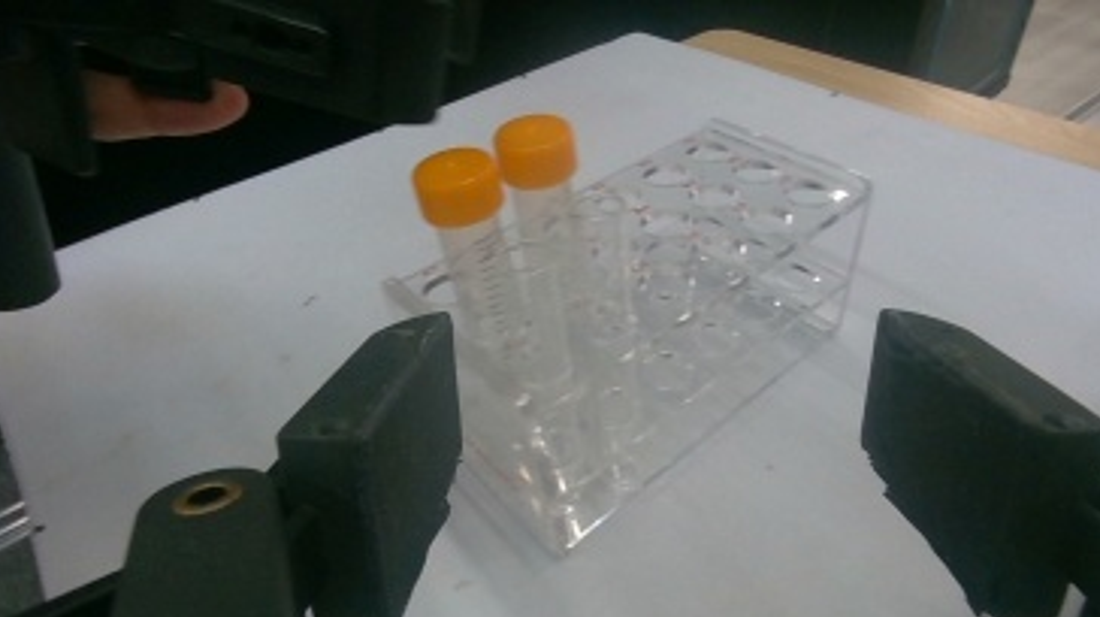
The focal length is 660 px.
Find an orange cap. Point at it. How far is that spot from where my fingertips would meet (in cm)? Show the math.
Where the fingertips would meet: at (667, 401), depth ≈ 11.2 cm
Orange cap: at (533, 137), depth ≈ 16.4 cm
Forward = object depth - fingertip depth = 16.4 - 11.2 = 5.2 cm
Right of the fingertips ≈ -2.9 cm
Down from the fingertips ≈ -6.3 cm
Straight-line distance = √(forward² + right² + down²) = √(5.2² + (-2.9)² + (-6.3)²) = 8.7 cm
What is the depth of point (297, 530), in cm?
6.7
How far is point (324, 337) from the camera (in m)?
0.30
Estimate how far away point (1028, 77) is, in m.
2.08
